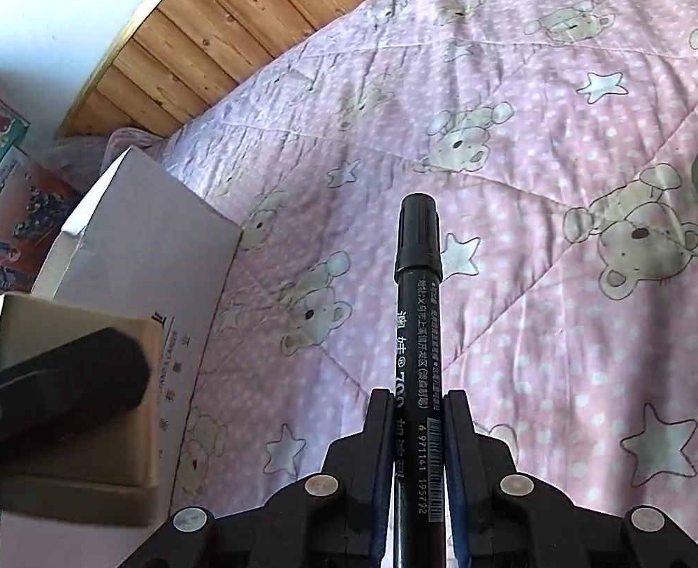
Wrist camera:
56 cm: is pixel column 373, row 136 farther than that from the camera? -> no
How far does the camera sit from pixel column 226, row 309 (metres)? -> 0.314 m
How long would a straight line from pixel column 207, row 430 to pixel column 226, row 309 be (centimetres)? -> 9.2 cm
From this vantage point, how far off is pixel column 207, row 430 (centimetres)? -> 26.3 cm
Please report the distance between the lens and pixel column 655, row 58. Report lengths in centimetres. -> 16.9 cm
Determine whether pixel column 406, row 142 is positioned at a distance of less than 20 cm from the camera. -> no
